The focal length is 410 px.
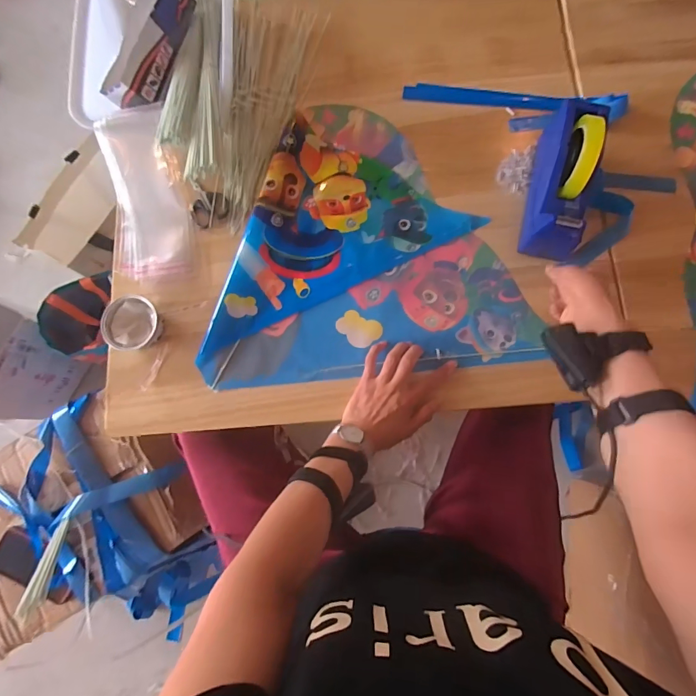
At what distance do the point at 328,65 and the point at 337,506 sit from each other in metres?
0.724

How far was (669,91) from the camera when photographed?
2.221 ft

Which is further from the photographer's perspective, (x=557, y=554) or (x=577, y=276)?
(x=557, y=554)

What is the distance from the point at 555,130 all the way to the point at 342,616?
0.667 m

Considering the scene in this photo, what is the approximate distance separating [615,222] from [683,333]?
0.192 meters

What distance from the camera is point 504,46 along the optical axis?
0.706 m

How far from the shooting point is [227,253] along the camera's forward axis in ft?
2.187

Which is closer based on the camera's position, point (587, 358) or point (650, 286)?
point (587, 358)

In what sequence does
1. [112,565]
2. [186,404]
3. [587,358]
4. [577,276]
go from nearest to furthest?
1. [587,358]
2. [577,276]
3. [186,404]
4. [112,565]

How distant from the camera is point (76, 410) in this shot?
851 millimetres

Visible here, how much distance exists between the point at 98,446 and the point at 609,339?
2.943ft

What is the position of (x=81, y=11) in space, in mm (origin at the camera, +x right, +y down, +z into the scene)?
(-439, -555, 686)

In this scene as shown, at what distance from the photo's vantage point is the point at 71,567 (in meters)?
0.789

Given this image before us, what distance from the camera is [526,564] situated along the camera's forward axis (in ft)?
1.813

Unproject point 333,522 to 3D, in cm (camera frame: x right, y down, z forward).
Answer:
(-1.7, 19.8, 46.7)

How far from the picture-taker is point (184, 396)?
0.649m

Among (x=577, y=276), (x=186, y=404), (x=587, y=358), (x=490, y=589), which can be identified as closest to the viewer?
(x=490, y=589)

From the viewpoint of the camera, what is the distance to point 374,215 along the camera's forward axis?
2.197 ft

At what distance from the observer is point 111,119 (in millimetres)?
641

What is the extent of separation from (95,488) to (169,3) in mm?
873

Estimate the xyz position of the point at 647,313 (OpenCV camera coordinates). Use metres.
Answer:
(0.447, -0.052, 0.598)

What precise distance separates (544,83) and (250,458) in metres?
0.807
